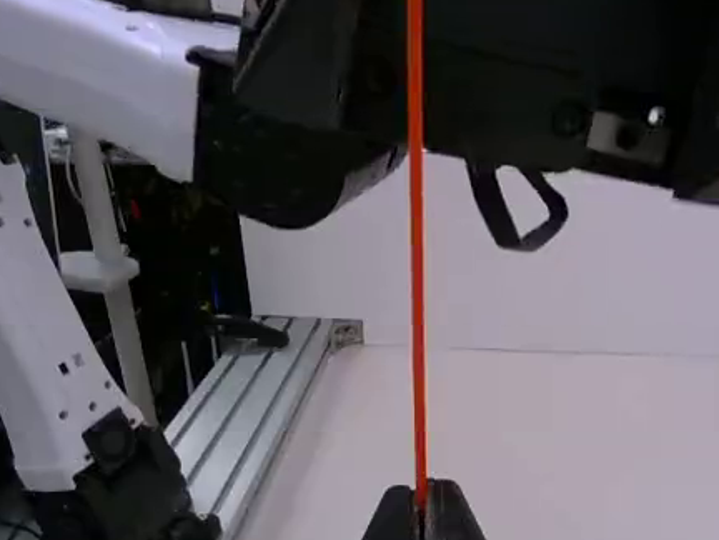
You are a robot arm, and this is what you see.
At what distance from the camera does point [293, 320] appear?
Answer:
88.3 centimeters
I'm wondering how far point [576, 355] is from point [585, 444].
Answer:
18.0 centimeters
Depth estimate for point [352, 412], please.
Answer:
74.9 centimeters
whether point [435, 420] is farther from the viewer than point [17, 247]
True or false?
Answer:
true
